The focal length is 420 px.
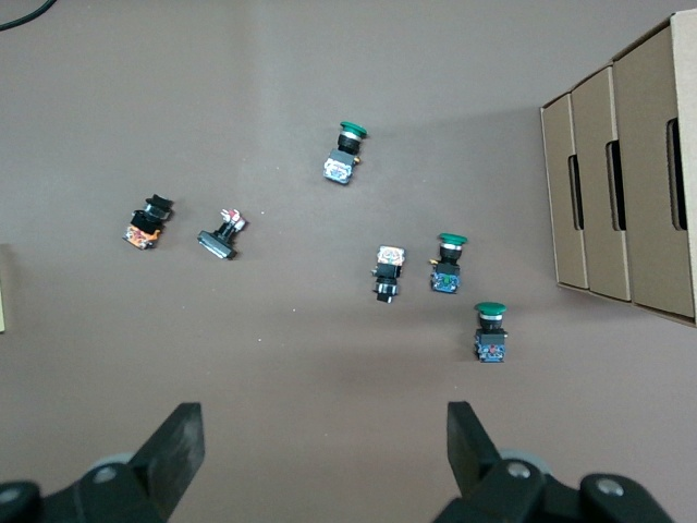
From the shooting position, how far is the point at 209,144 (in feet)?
1.946

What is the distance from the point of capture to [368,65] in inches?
22.59

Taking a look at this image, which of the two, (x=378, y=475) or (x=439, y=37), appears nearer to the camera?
(x=439, y=37)

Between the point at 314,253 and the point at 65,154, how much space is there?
0.389 meters

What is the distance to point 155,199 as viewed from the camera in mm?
578

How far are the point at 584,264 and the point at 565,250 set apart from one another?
0.048 metres

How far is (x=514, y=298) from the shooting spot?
588 millimetres

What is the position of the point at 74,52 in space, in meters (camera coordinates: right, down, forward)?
(-0.394, -0.299, 0.594)

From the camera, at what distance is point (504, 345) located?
56.4cm

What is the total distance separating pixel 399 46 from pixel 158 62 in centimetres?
33.8

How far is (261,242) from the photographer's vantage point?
0.600 meters

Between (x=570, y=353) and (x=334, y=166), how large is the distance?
41.9 cm

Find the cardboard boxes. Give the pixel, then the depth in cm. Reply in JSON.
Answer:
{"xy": [627, 185], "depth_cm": 39.9}

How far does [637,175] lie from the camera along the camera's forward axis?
383 mm

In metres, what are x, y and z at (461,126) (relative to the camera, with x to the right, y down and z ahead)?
(0.150, -0.186, 0.573)

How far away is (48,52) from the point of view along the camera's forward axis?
59.5 cm

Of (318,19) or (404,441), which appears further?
(404,441)
